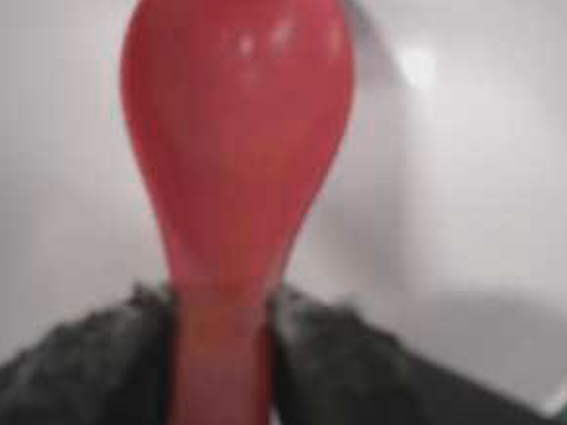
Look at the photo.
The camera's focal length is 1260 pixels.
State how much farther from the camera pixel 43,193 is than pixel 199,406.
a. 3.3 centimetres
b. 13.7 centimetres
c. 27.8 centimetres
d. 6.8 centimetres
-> d.
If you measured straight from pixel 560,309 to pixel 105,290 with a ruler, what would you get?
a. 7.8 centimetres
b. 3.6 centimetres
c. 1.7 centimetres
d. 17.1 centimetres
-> a.
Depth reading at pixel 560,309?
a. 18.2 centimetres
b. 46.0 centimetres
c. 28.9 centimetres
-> a.
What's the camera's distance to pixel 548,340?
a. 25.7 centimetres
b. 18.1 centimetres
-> b.
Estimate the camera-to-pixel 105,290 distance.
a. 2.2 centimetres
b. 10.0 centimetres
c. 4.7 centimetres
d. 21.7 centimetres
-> d.
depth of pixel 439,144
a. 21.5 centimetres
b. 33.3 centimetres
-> a.
